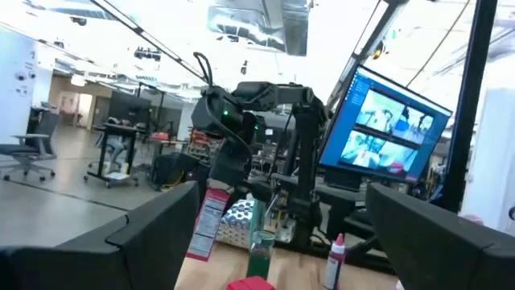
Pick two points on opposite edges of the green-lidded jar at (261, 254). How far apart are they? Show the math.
Real size ≈ 4.2 cm
Opposite edges: (250, 252), (271, 256)
Apparent size = √((271 − 250)² + (256 − 252)²) = 21 px
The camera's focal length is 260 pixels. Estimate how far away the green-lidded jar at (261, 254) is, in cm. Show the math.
Depth = focal length × real size / apparent size = 260 × 4.2 / 21 = 52.0 cm
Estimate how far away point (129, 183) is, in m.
3.30
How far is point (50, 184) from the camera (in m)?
2.61
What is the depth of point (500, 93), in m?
2.49
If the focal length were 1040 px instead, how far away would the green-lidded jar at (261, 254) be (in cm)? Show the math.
Depth = focal length × real size / apparent size = 1040 × 4.2 / 21 = 208.0 cm
